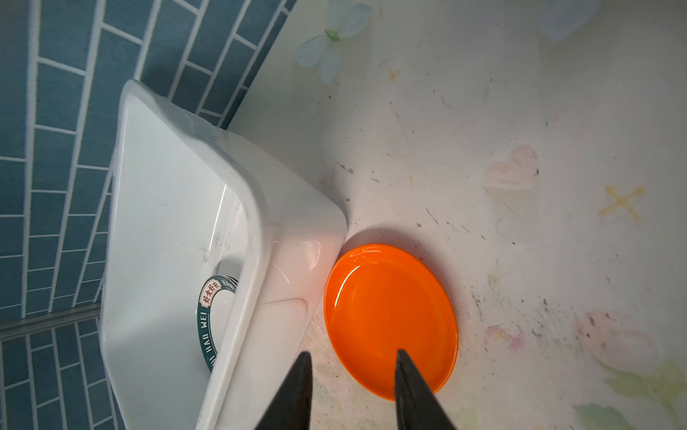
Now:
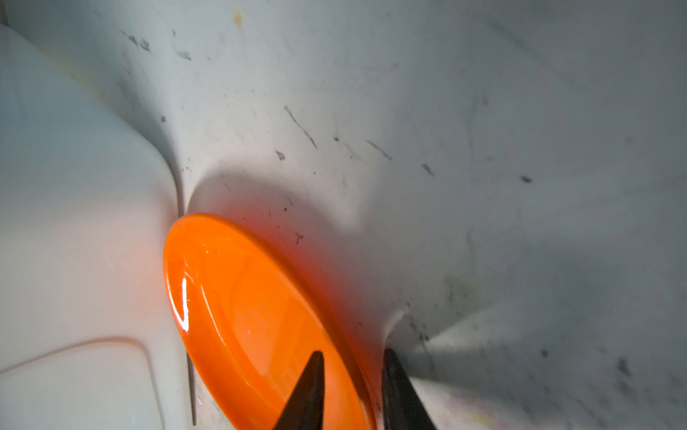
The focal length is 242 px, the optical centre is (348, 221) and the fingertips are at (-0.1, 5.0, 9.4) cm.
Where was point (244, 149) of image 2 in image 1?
[398, 220]
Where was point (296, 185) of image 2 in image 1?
[424, 237]
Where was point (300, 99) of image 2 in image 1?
[434, 207]
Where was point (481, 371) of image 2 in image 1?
[500, 312]
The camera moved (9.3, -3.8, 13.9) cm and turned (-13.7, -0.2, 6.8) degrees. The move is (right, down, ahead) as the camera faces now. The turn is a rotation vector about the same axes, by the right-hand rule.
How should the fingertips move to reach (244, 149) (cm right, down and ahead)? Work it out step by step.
In image 1: (398, 220)
Lens distortion: small
Without the rotation = (398, 220) rotated by (13.7, 0.2, -6.8) degrees = (397, 155)
Parallax in x = 397 − 244 = 153 px
Pixels from centre = 397 − 348 = 49 px
Depth = (focal length × move right − pixels from centre × move ahead) / parallax = (242 × 9.3 − 49 × 13.9) / 153 = (2250.6 − 681.1) / 153 = 1569.5 / 153 = 10.3 cm
Right of the camera ≈ -4.5 cm
Down from the camera ≈ -2.8 cm
Offset = (right, down, depth) − fingertips = (-4.5, -2.8, 10.3) − (-0.1, 5.0, 9.4) = (-4.4, -7.8, 0.9) cm
Between the fingers? no
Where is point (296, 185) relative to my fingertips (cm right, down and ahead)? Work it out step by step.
In image 1: (424, 237)
Lens distortion: small
Without the rotation = (424, 237) rotated by (13.7, 0.2, -6.8) degrees = (424, 169)
Parallax in x = 424 − 296 = 128 px
Pixels from centre = 424 − 348 = 76 px
Depth = (focal length × move right − pixels from centre × move ahead) / parallax = (242 × 9.3 − 76 × 13.9) / 128 = (2250.6 − 1056.4) / 128 = 1194.2 / 128 = 9.3 cm
Right of the camera = (x − centre x) × depth / focal length = (296 − 348) × 9.3 / 242 = -2.0 cm
Down from the camera = (y − centre y) × depth / focal length = (185 − 221) × 9.3 / 242 = -1.4 cm
Offset = (right, down, depth) − fingertips = (-2.0, -1.4, 9.3) − (-0.1, 5.0, 9.4) = (-1.9, -6.4, -0.1) cm
Between the fingers? no
